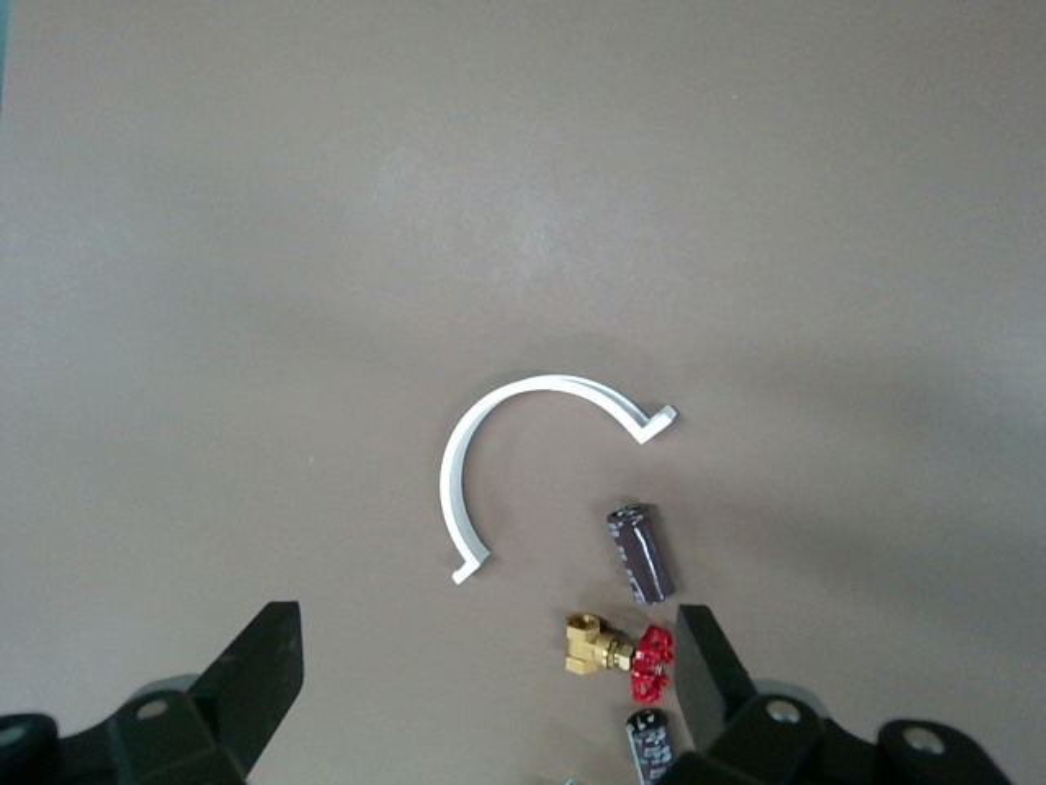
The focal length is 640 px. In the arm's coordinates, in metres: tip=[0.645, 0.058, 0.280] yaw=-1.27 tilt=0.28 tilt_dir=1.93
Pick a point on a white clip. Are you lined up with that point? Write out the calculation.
White clip: at (644, 426)
Going straight down, the gripper lands at: (629, 446)
Error right in the image ≈ 0.014 m
Error up in the image ≈ 0.018 m
Image right, in the arm's axes = (cos(yaw), sin(yaw)) = (cos(-1.27), sin(-1.27)) = (0.296, -0.955)
Image up, in the arm's axes = (-sin(yaw), cos(yaw)) = (0.955, 0.296)
Move = error right * image right + error up * image up = 0.014 * (0.296, -0.955) + 0.018 * (0.955, 0.296) = (0.021, -0.008) m
Target = tip + move = (0.645, 0.058) + (0.021, -0.008) = (0.666, 0.050) m
Distance to move = sqrt(0.021^2 + (-0.008)^2) = 0.022 m
Lined up (within 0.02 m)? 0.022 >= 0.02, so no
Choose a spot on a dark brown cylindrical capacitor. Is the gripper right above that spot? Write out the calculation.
Dark brown cylindrical capacitor: at (651, 581)
Going straight down, the gripper lands at: (629, 446)
Error right in the image ≈ 0.017 m
Error up in the image ≈ -0.086 m
Image right, in the arm's axes = (cos(yaw), sin(yaw)) = (cos(-1.27), sin(-1.27)) = (0.296, -0.955)
Image up, in the arm's axes = (-sin(yaw), cos(yaw)) = (0.955, 0.296)
Move = error right * image right + error up * image up = 0.017 * (0.296, -0.955) + (-0.086) * (0.955, 0.296) = (-0.077, -0.042) m
Target = tip + move = (0.645, 0.058) + (-0.077, -0.042) = (0.568, 0.016) m
Distance to move = sqrt((-0.077)^2 + (-0.042)^2) = 0.088 m
Lined up (within 0.02 m)? 0.088 >= 0.02, so no
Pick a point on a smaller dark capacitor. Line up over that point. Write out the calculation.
Smaller dark capacitor: at (648, 726)
Going straight down, the gripper lands at: (629, 446)
Error right in the image ≈ 0.014 m
Error up in the image ≈ -0.196 m
Image right, in the arm's axes = (cos(yaw), sin(yaw)) = (cos(-1.27), sin(-1.27)) = (0.296, -0.955)
Image up, in the arm's axes = (-sin(yaw), cos(yaw)) = (0.955, 0.296)
Move = error right * image right + error up * image up = 0.014 * (0.296, -0.955) + (-0.196) * (0.955, 0.296) = (-0.183, -0.071) m
Target = tip + move = (0.645, 0.058) + (-0.183, -0.071) = (0.462, -0.013) m
Distance to move = sqrt((-0.183)^2 + (-0.071)^2) = 0.196 m
Lined up before the move (within 0.02 m)? 0.196 >= 0.02, so no
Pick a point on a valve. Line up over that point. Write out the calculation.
Valve: at (597, 646)
Going straight down, the gripper lands at: (629, 446)
Error right in the image ≈ -0.020 m
Error up in the image ≈ -0.138 m
Image right, in the arm's axes = (cos(yaw), sin(yaw)) = (cos(-1.27), sin(-1.27)) = (0.296, -0.955)
Image up, in the arm's axes = (-sin(yaw), cos(yaw)) = (0.955, 0.296)
Move = error right * image right + error up * image up = -0.020 * (0.296, -0.955) + (-0.138) * (0.955, 0.296) = (-0.138, -0.022) m
Target = tip + move = (0.645, 0.058) + (-0.138, -0.022) = (0.507, 0.036) m
Distance to move = sqrt((-0.138)^2 + (-0.022)^2) = 0.140 m
Lined up before the move (within 0.02 m)? 0.140 >= 0.02, so no
